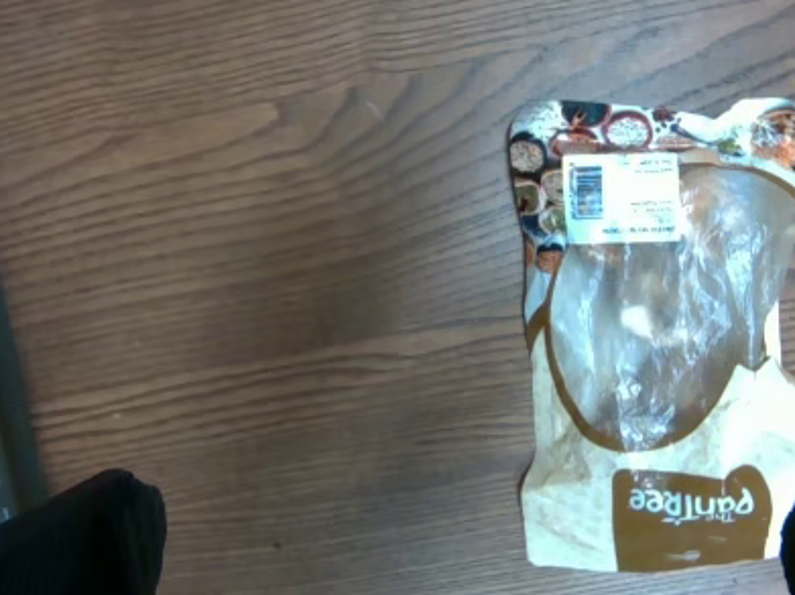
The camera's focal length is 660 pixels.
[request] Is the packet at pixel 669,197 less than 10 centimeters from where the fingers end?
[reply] no
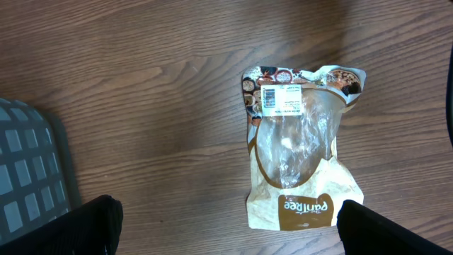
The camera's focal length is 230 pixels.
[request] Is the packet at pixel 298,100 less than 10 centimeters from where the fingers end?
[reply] no
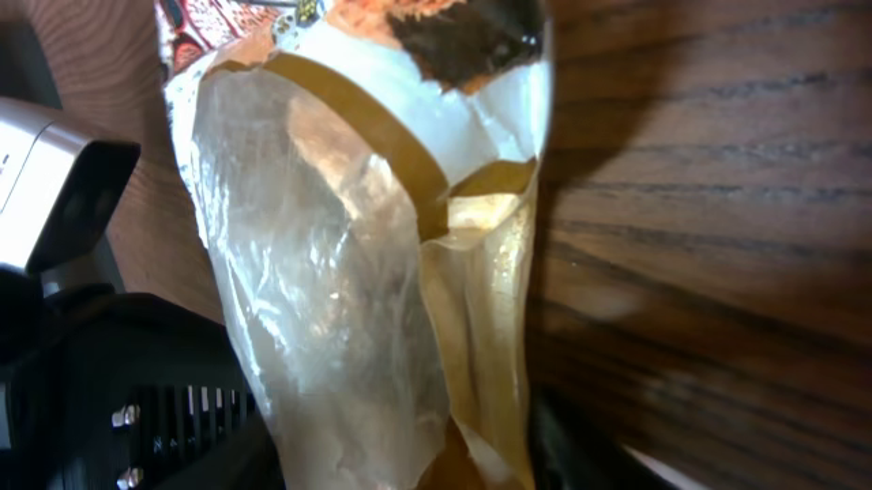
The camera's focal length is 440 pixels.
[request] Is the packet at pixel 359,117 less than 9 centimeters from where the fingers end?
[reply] yes
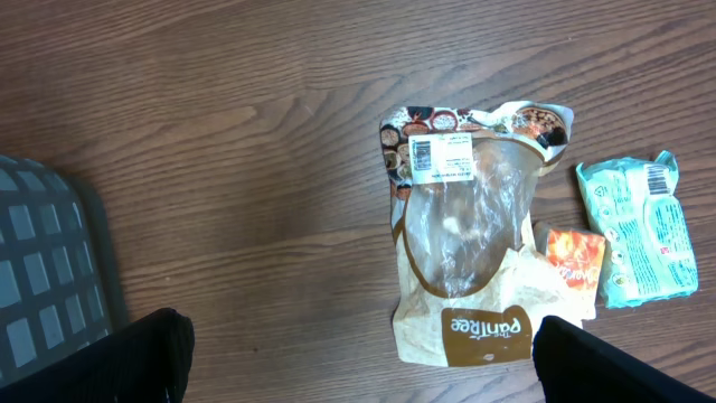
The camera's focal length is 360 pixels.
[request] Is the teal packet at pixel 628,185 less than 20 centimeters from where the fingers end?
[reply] no
